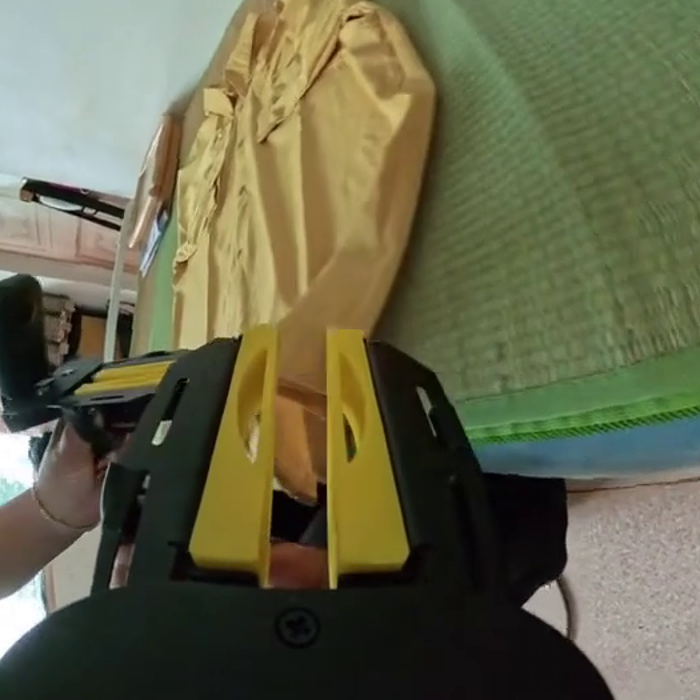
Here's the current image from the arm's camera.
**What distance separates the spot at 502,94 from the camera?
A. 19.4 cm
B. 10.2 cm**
A

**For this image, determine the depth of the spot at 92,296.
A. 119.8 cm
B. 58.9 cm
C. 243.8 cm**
C

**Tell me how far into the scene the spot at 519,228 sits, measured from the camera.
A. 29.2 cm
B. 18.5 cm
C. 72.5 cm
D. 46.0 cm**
B

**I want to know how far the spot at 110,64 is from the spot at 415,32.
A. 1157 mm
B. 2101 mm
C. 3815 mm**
A

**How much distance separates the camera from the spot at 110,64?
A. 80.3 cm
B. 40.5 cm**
A

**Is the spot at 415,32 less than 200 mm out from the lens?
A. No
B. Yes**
A

